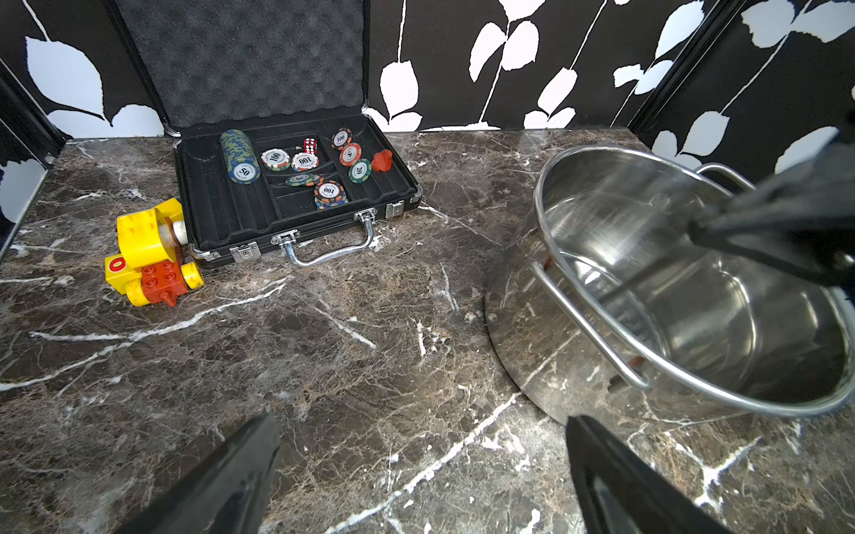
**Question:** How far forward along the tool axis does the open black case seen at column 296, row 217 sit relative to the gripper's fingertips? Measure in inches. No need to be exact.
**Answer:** 11 in

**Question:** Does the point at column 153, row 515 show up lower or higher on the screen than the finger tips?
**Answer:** lower

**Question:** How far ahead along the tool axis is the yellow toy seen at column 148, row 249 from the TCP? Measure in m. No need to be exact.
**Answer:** 0.20 m

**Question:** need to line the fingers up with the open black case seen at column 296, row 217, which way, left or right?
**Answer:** left

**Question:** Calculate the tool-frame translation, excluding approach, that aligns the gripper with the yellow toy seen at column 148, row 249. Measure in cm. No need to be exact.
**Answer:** left: 26 cm; down: 3 cm

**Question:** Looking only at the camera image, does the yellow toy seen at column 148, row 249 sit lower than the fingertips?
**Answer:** no

